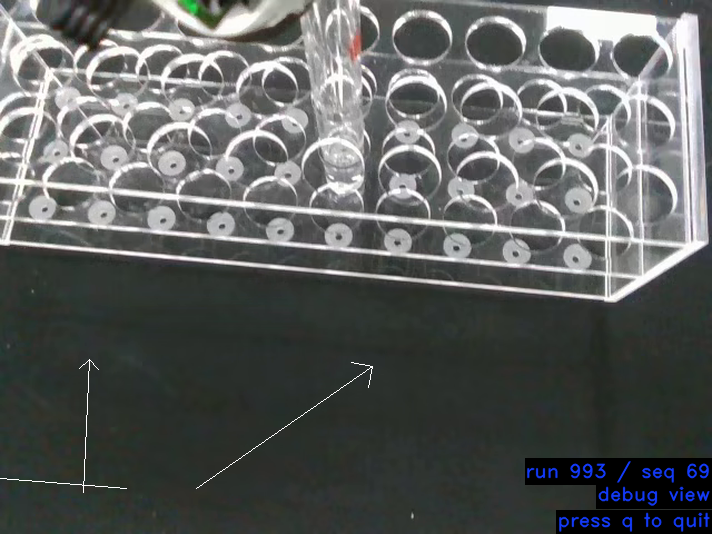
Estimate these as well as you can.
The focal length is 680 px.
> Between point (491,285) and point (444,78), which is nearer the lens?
Point (444,78)
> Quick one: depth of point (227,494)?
About 0.248m
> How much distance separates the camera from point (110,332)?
About 0.265m
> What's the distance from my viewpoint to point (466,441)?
About 0.254m
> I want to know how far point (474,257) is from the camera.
About 0.272m
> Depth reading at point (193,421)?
About 0.256m
